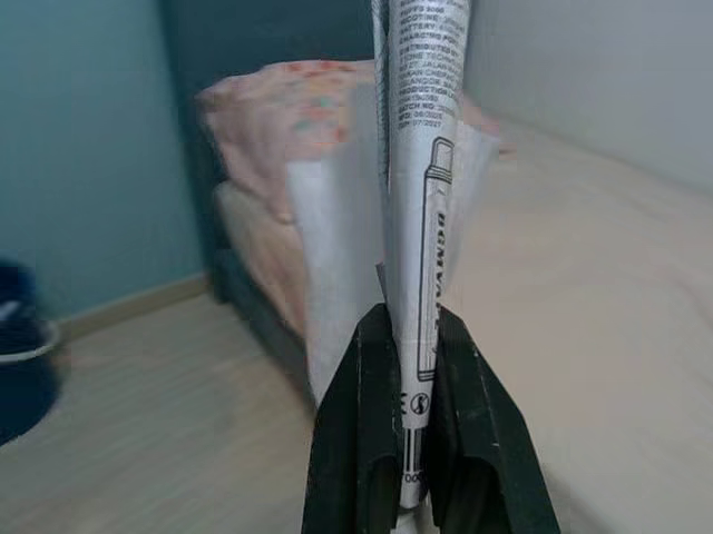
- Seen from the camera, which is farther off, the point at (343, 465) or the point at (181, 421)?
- The point at (181, 421).
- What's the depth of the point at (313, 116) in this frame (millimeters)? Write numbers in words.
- Eight hundred forty-five millimetres.
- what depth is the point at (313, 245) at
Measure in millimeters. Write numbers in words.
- One hundred thirty-six millimetres.
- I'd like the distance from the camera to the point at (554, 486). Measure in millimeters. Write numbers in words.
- Four hundred forty-six millimetres.
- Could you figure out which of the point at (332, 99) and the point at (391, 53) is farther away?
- The point at (332, 99).
